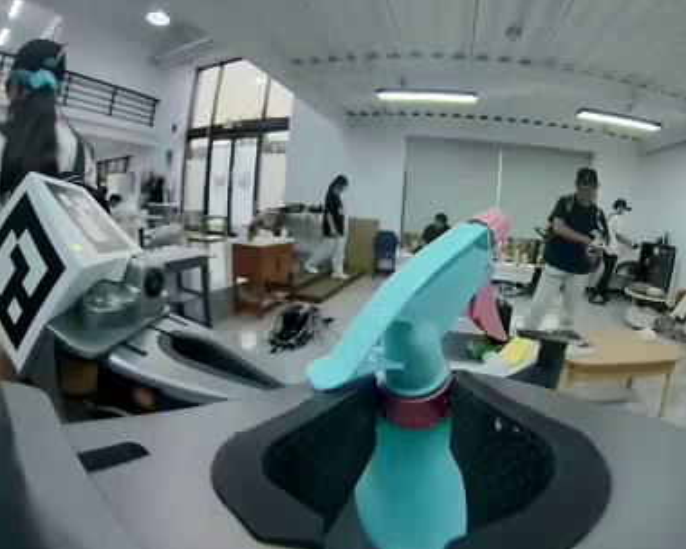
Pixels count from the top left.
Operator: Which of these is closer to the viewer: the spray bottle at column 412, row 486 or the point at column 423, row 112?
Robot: the spray bottle at column 412, row 486
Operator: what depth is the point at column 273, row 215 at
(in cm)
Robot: approximately 457.5 cm
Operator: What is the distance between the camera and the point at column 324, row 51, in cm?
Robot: approximately 248.5 cm
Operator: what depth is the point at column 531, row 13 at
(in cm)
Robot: approximately 120.8 cm
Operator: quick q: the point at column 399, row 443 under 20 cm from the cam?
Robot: yep
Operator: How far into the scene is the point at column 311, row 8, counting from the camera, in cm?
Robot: approximately 175.2 cm
